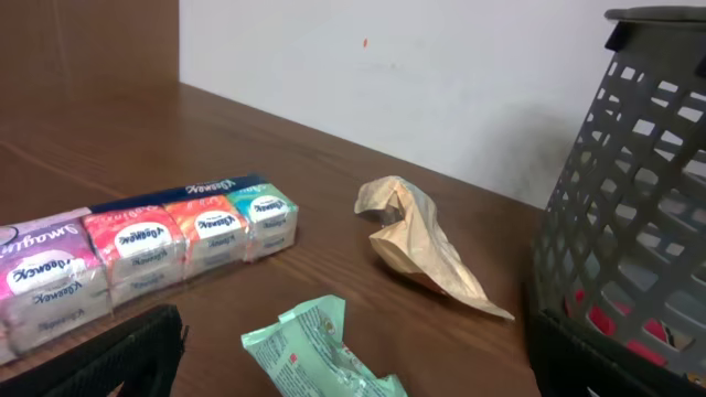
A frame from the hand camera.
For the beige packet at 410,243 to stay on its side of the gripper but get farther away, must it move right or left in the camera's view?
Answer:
right
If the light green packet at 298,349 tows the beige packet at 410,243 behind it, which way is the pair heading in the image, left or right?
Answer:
left
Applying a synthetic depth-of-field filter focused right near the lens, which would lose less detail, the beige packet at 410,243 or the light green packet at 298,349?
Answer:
the light green packet
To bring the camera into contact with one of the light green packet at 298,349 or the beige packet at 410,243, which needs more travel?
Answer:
the beige packet
